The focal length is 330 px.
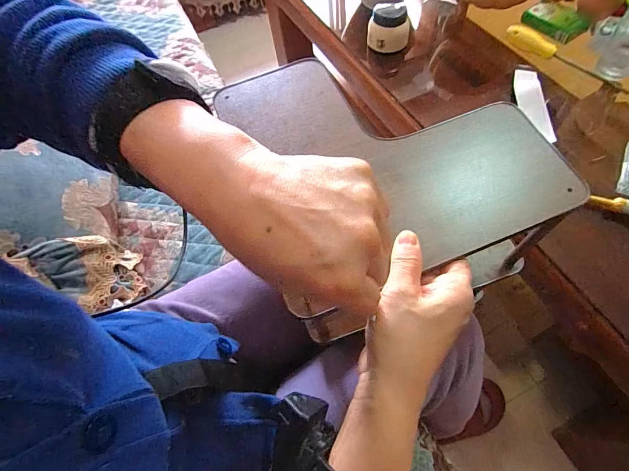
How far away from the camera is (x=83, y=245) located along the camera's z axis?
0.569 m

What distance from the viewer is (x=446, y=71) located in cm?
88.6

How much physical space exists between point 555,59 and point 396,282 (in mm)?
708

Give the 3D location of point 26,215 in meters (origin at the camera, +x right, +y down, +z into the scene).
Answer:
(-0.454, -0.029, 0.548)

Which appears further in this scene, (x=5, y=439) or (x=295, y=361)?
(x=295, y=361)

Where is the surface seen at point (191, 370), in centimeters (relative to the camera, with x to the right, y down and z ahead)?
(-11.3, 12.5, 30.7)

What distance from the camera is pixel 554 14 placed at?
0.690m

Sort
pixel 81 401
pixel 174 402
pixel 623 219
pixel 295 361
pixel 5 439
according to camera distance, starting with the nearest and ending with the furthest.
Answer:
pixel 5 439
pixel 81 401
pixel 174 402
pixel 295 361
pixel 623 219

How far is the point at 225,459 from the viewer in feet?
0.941

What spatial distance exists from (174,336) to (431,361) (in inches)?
10.41

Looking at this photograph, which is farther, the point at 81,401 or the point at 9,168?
the point at 9,168

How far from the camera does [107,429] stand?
207mm

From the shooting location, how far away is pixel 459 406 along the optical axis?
1.503 ft

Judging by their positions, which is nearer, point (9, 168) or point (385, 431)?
point (385, 431)

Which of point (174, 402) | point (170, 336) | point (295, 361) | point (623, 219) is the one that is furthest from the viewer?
point (623, 219)

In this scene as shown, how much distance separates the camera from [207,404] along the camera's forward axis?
30.0 cm

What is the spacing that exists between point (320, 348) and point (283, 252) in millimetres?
278

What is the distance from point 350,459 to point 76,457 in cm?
15.5

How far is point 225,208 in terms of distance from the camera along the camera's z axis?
170mm

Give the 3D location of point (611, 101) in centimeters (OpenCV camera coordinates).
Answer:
(70.4, -31.6, 77.3)

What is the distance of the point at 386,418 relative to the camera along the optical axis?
19.7cm

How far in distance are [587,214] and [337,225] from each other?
53.1 cm

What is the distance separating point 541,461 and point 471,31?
3.350ft
